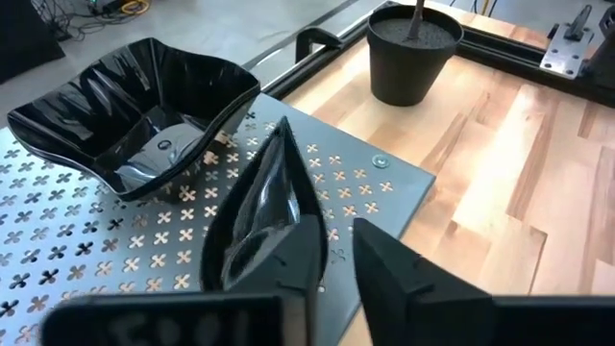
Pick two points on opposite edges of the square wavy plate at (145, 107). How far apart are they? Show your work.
Physical size ≈ 9.2 cm
Edges: (59, 164), (231, 62)
Apparent size = √((231 - 59)² + (164 - 62)²) = 200 px
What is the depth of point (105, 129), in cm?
17.1
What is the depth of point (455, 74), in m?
0.525
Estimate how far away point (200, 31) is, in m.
2.181
